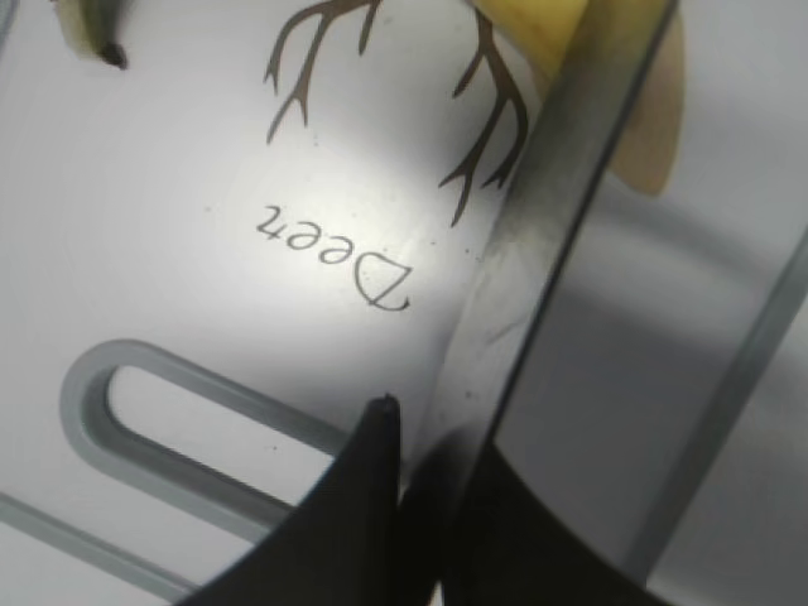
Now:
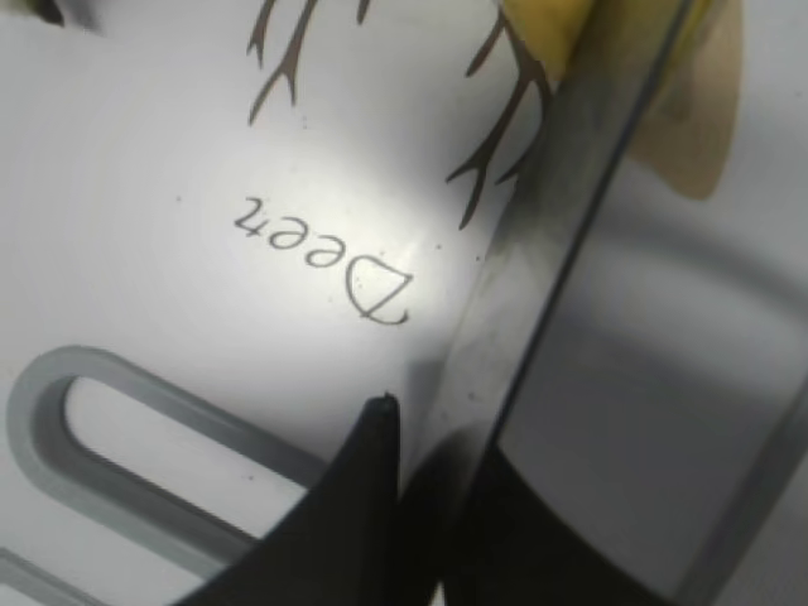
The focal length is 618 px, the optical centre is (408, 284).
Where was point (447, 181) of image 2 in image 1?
[439, 186]
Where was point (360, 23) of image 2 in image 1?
[361, 54]
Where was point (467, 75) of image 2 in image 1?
[454, 96]
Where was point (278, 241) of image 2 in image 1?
[295, 243]
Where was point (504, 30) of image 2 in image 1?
[484, 57]
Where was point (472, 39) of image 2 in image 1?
[457, 66]
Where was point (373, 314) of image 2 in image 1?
[378, 302]
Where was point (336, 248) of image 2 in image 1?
[345, 246]
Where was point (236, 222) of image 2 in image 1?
[258, 228]
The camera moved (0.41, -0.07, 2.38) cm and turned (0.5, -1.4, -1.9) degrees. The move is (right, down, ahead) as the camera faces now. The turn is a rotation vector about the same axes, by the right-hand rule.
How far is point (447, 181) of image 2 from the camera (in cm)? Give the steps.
Same point in image 1: (439, 186)
Lens distortion: small
Without the rotation = (439, 186) rotated by (-0.5, 1.4, 1.9) degrees = (457, 193)
Disparity in y = 193 - 181 = 12 px
Pixels from centre = 193 - 284 = -91 px
Depth = (focal length × move down - pixels from centre × move ahead) / disparity = (618 × (-0.07) - (-91) × 2.38) / 12 = (-43.26 - (-216.58)) / 12 = 173.32 / 12 = 14.4 cm
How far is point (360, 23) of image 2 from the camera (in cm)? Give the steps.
Same point in image 1: (361, 54)
Lens distortion: small
Without the rotation = (361, 54) rotated by (-0.5, 1.4, 1.9) degrees = (384, 59)
Disparity in y = 59 - 23 = 36 px
Pixels from centre = 59 - 284 = -225 px
Depth = (focal length × move down - pixels from centre × move ahead) / disparity = (618 × (-0.07) - (-225) × 2.38) / 36 = (-43.26 - (-535.5)) / 36 = 492.24 / 36 = 13.7 cm
